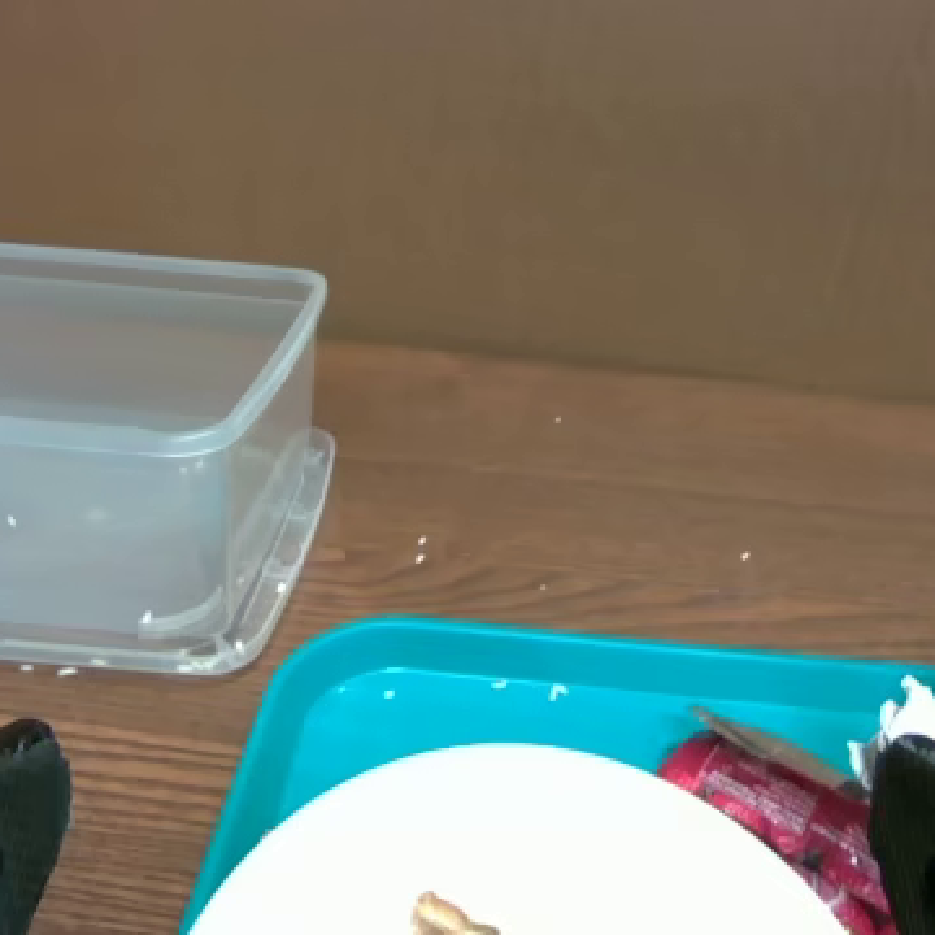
[request] Which direction, right or left, would a robot push the white plate located at (570,847) to get it to the teal tray located at (403,686)?
[reply] left
[request] Answer right or left: which side of the red wrapper located at (809,819) is the gripper on in the image?
[reply] left
[request] In the image, is the teal tray located at (403,686) down or up with respect to the white plate located at (570,847)?
[reply] up
